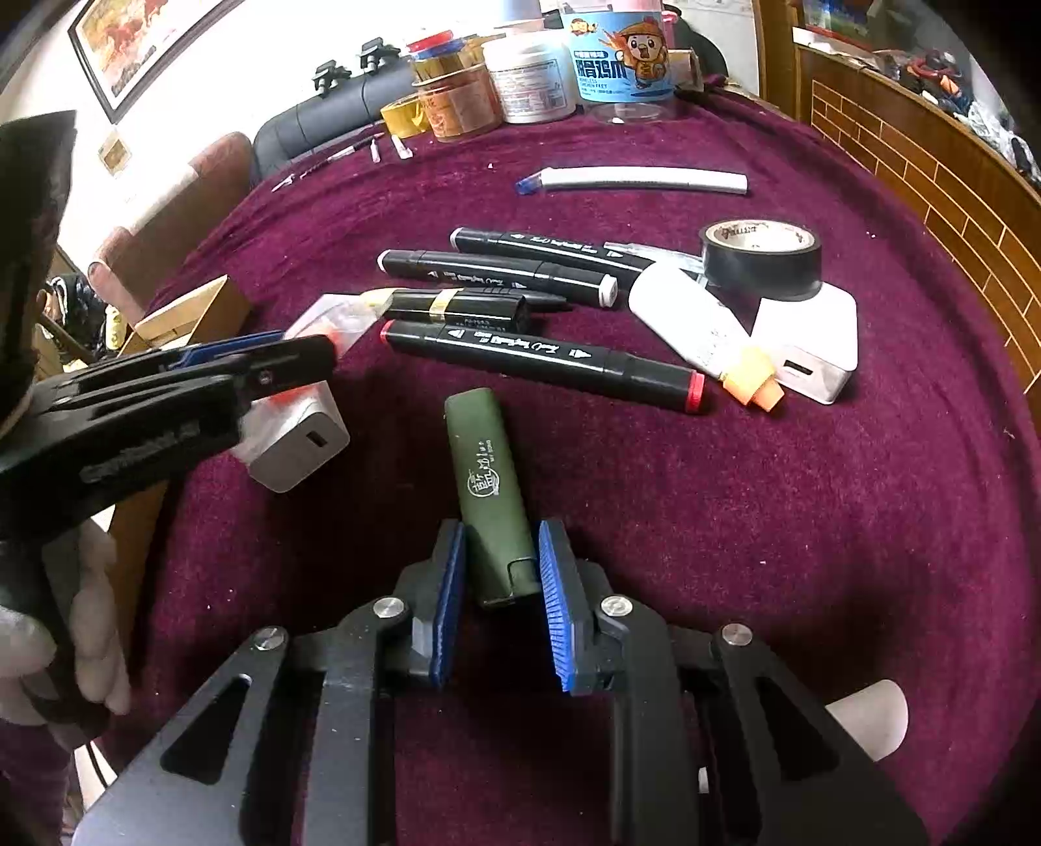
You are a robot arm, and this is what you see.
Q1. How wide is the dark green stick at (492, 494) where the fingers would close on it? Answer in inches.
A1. 0.8

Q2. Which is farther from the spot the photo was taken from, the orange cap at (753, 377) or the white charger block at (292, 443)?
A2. white charger block

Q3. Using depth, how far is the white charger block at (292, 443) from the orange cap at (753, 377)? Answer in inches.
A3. 7.0

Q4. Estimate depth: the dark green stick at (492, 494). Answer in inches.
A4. 5.0

